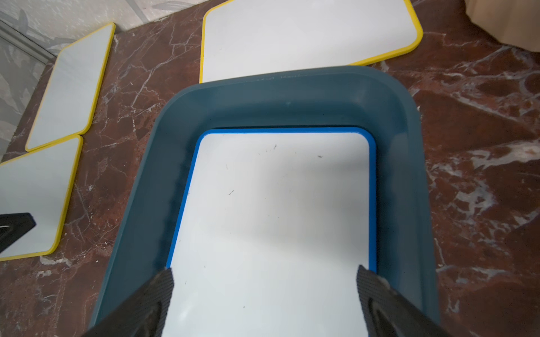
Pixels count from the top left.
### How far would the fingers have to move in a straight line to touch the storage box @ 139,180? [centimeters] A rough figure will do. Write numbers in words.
seventeen centimetres

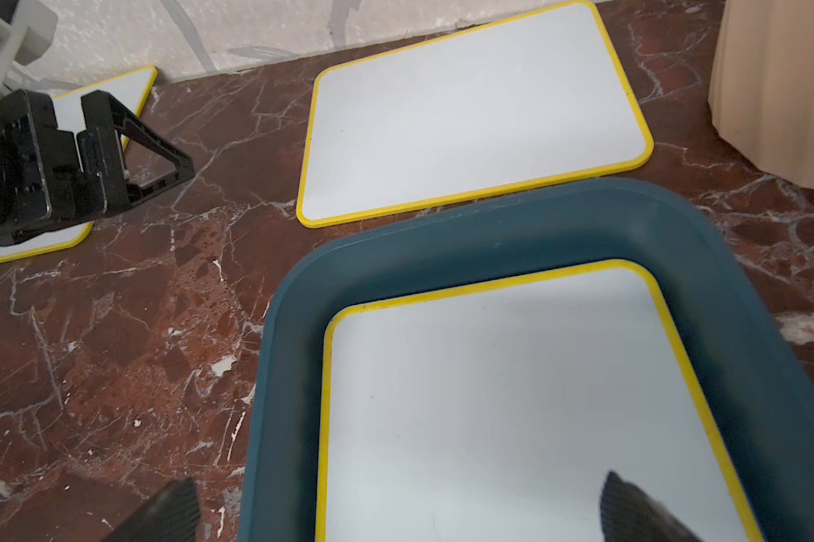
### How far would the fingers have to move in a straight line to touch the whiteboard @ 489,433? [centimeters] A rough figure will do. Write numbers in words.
fifteen centimetres

